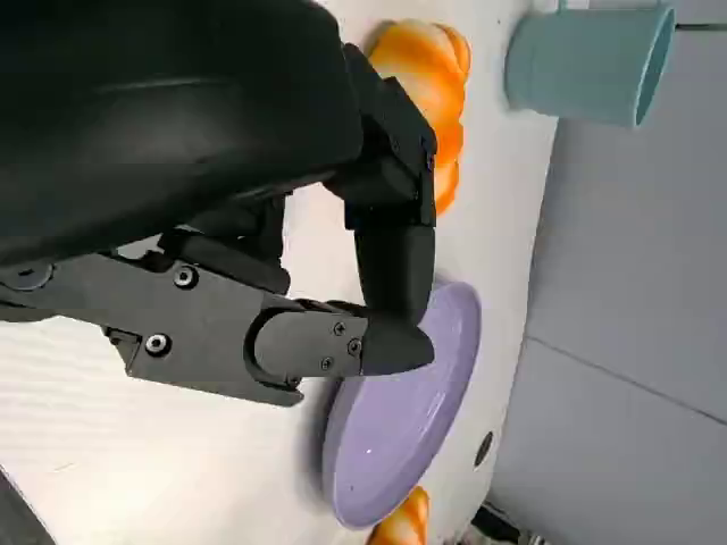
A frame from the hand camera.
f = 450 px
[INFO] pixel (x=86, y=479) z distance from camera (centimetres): 17
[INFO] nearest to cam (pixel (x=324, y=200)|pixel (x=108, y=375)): pixel (x=108, y=375)
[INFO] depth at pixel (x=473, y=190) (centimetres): 34
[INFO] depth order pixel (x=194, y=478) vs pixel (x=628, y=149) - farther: pixel (x=628, y=149)
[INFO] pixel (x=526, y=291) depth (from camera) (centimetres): 55
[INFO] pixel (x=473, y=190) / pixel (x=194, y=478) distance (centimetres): 26
